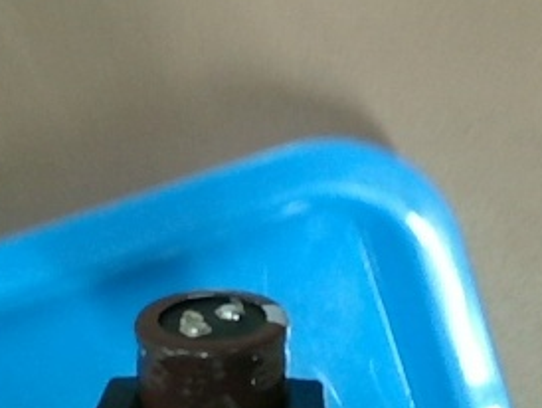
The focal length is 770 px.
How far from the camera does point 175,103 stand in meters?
0.224

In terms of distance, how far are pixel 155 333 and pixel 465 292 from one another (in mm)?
94

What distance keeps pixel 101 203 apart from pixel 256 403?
0.105 meters

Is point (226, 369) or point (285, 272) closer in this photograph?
point (226, 369)

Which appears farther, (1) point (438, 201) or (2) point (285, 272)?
(2) point (285, 272)

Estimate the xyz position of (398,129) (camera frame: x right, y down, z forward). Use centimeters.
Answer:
(3.8, -2.2, 22.8)

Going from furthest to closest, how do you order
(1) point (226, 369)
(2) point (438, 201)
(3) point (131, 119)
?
(3) point (131, 119), (2) point (438, 201), (1) point (226, 369)

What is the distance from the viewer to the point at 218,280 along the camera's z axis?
23.3 cm

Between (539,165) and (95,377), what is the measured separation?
0.491 ft

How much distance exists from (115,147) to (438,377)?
115mm

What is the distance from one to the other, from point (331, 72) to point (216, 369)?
11.1cm

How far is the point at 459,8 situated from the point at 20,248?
139 millimetres

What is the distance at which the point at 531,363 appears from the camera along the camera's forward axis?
24.6 centimetres

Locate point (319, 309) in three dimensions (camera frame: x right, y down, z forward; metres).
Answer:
(0.015, 0.032, 0.237)

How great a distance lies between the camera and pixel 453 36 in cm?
22.2

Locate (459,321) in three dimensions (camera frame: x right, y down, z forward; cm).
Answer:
(5.0, 3.1, 20.7)

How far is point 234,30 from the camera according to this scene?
22.0cm

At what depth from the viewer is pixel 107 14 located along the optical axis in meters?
0.218

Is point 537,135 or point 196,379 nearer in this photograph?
point 196,379

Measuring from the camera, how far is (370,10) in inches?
8.66

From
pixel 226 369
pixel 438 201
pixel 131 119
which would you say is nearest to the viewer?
pixel 226 369

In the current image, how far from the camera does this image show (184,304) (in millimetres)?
159

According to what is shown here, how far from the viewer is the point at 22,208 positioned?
22.9 centimetres
